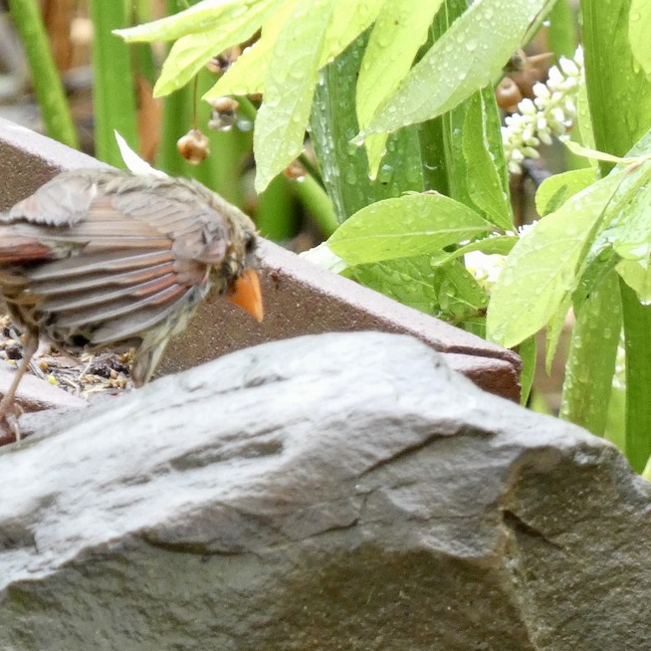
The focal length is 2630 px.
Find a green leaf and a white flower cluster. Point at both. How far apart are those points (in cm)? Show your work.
Green leaf: pixel (482, 31), depth ≈ 103.2 cm
White flower cluster: pixel (544, 111), depth ≈ 131.0 cm
Gap in the image plane ≈ 5.3 cm
Depth gap = 131.0 − 103.2 = 27.8 cm
Distance = √(gap in the image plane² + depth gap²) = √(5.3² + 27.8²) = 28.3 cm
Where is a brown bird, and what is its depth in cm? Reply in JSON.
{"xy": [99, 264], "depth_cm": 117.2}
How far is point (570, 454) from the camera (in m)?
0.931
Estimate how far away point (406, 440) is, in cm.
91.8
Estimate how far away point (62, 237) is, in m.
1.159
